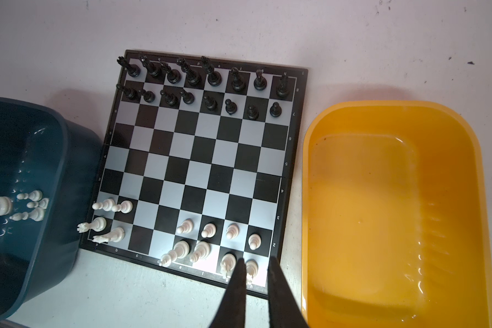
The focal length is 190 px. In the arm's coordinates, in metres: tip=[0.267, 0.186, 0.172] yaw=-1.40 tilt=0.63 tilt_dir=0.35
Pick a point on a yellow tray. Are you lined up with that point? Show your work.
Yellow tray: pixel (397, 267)
Spot straight below the gripper: (267, 221)
Error right in the picture ≈ 0.159 m
Error up in the picture ≈ -0.052 m
Picture right, in the arm's axes = (cos(yaw), sin(yaw)) = (cos(-1.40), sin(-1.40)) = (0.170, -0.985)
Picture up, in the arm's axes = (-sin(yaw), cos(yaw)) = (0.985, 0.170)
Move = error right × picture right + error up × picture up = 0.159 × (0.170, -0.985) + (-0.052) × (0.985, 0.170) = (-0.024, -0.165) m
New position = tip + move = (0.267, 0.186) + (-0.024, -0.165) = (0.243, 0.021) m
Length of the move = √((-0.024)² + (-0.165)²) = 0.167 m
Lined up (within 0.02 m)? 0.167 ≥ 0.02, so no
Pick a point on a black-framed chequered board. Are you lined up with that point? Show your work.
Black-framed chequered board: pixel (199, 164)
Spot straight below the gripper: (267, 221)
Error right in the picture ≈ -0.092 m
Error up in the picture ≈ 0.071 m
Picture right, in the arm's axes = (cos(yaw), sin(yaw)) = (cos(-1.40), sin(-1.40)) = (0.170, -0.985)
Picture up, in the arm's axes = (-sin(yaw), cos(yaw)) = (0.985, 0.170)
Move = error right × picture right + error up × picture up = -0.092 × (0.170, -0.985) + 0.071 × (0.985, 0.170) = (0.054, 0.103) m
New position = tip + move = (0.267, 0.186) + (0.054, 0.103) = (0.321, 0.289) m
Length of the move = √(0.054² + 0.103²) = 0.116 m
Lined up (within 0.02 m)? 0.116 ≥ 0.02, so no
